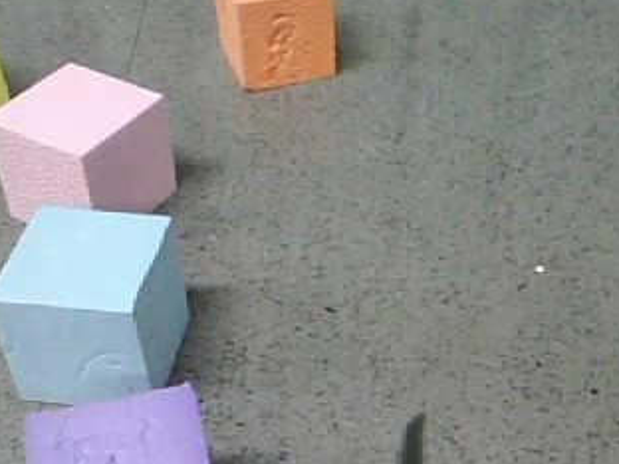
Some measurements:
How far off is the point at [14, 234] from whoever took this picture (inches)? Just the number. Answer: 20.2
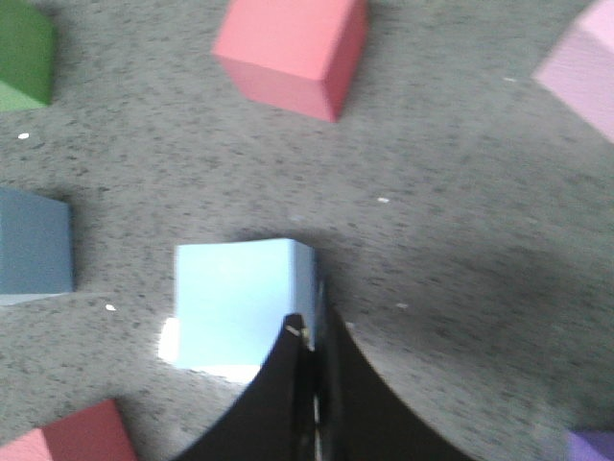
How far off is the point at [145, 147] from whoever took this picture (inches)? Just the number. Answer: 12.2
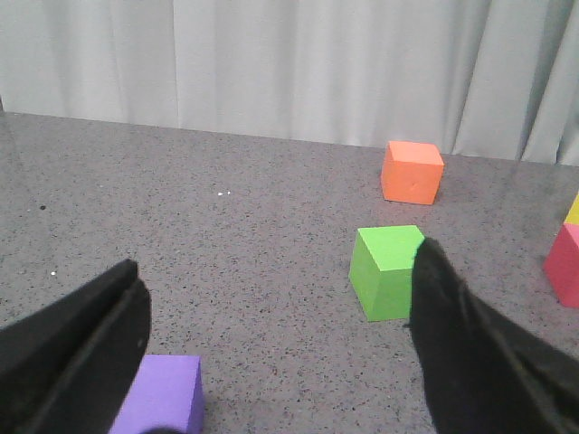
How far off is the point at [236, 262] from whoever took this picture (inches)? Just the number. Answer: 18.1
